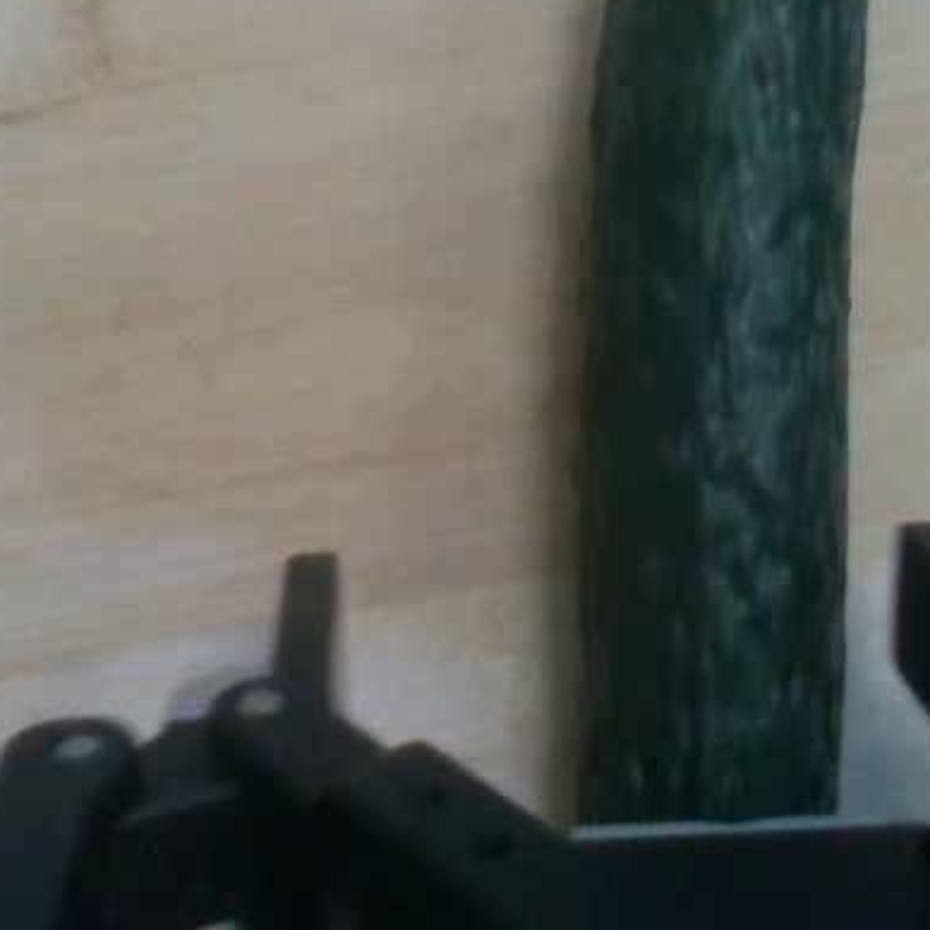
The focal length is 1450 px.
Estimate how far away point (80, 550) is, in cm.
23.7
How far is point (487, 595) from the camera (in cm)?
22.6
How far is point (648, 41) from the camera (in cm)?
20.7
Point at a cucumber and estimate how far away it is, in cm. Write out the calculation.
Pixel: (715, 300)
Edges: (584, 295), (847, 305)
Apparent size = √((847 − 584)² + (305 − 295)²) = 263 px
Actual size ≈ 3.5 cm
Depth = focal length × actual size / apparent size = 1450 × 3.5 / 263 = 19.3 cm
